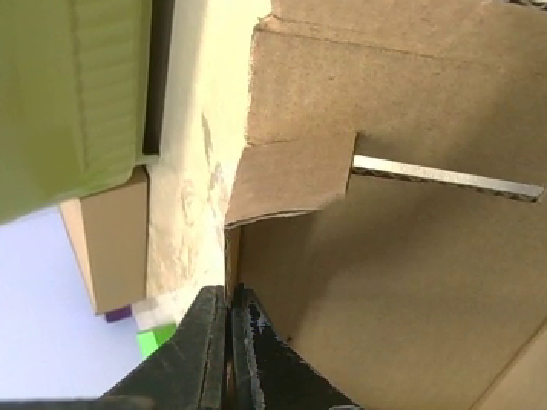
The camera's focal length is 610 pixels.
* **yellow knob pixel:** Yellow knob not visible
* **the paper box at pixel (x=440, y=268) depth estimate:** 5.3 inches
